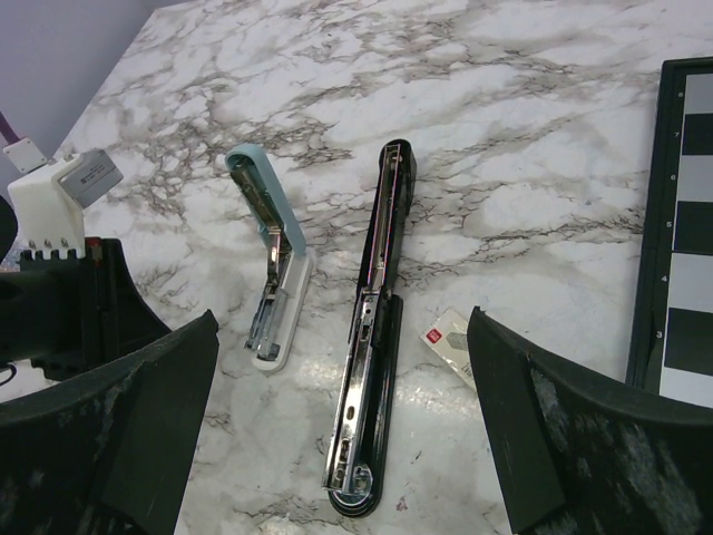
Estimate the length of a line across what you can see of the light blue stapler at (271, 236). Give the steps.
True span ≈ 16.5 cm
Edges: (262, 150), (286, 362)
Span in the image = √((286 - 262)² + (362 - 150)²) = 213 px
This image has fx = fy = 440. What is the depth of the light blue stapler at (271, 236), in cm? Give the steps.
Distance = focal length × true span / span in the image = 440 × 16.5 / 213 = 34.1 cm
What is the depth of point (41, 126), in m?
0.696
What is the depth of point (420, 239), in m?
0.355
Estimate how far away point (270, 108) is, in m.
0.516
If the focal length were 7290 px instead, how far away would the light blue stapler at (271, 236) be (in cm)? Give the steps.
Distance = focal length × true span / span in the image = 7290 × 16.5 / 213 = 564.7 cm
